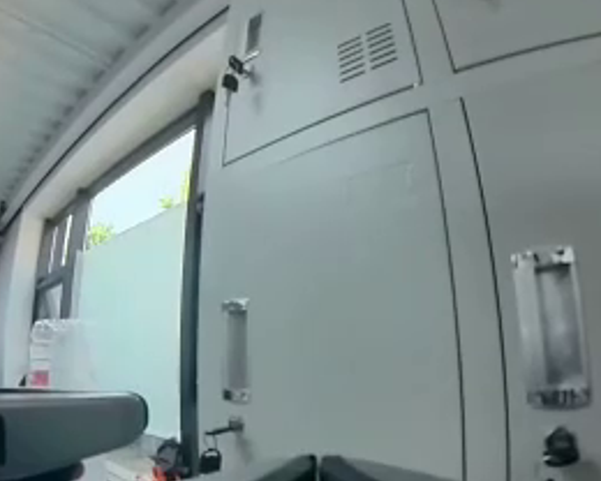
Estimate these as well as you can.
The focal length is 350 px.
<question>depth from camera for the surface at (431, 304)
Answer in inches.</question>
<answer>~9.8 inches</answer>
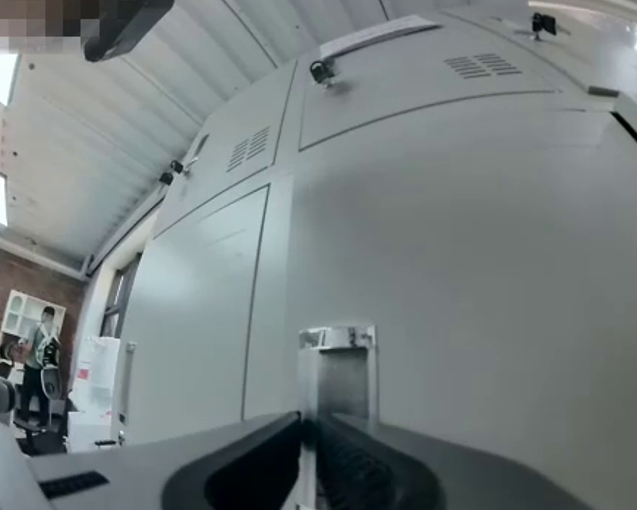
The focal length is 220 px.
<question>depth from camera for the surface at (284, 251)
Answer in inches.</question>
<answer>~6.2 inches</answer>
